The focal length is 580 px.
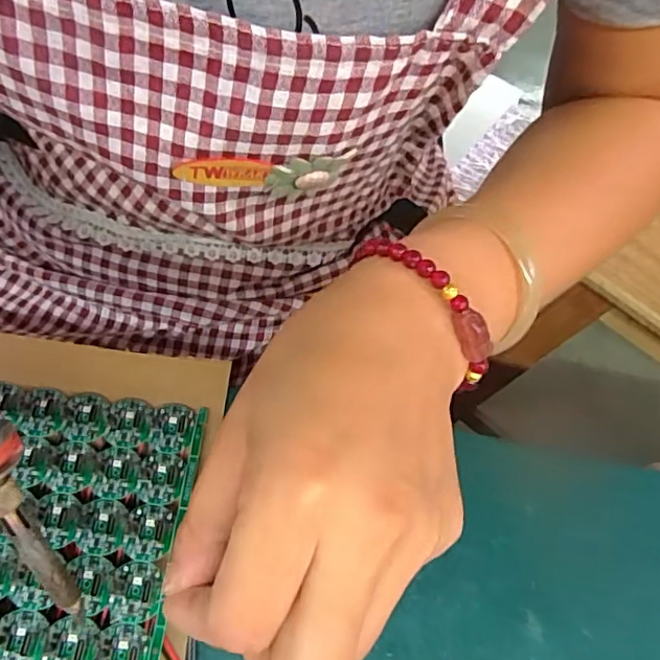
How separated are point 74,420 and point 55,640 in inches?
3.35

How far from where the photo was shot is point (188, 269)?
0.35 metres

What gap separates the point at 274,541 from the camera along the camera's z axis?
0.14 metres

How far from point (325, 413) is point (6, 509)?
103 millimetres

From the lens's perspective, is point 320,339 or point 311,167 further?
point 311,167

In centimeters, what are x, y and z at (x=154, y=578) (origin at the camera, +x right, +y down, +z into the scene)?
(-6.6, 9.4, 20.7)

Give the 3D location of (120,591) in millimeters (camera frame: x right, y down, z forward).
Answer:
(-78, 98, 203)

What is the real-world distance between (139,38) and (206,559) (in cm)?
17.4

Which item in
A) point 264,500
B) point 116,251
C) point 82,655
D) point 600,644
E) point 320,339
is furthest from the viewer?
point 116,251

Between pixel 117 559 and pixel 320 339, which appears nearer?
pixel 320 339

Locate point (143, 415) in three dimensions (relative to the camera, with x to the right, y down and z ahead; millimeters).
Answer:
(-80, 37, 241)

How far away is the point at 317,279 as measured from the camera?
1.234ft

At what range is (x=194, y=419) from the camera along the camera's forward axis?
243mm

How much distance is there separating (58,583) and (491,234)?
193 millimetres

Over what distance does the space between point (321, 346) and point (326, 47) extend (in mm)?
107

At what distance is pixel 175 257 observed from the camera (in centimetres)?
35.0

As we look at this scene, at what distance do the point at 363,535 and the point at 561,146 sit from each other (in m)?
0.20

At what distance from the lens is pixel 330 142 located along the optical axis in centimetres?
24.1

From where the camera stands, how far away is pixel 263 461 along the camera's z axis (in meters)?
0.15

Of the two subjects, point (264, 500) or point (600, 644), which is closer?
point (264, 500)

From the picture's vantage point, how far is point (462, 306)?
0.19 meters

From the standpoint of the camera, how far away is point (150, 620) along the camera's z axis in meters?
0.20

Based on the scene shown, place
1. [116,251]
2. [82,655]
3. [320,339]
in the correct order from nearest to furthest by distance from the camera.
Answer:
[320,339] < [82,655] < [116,251]
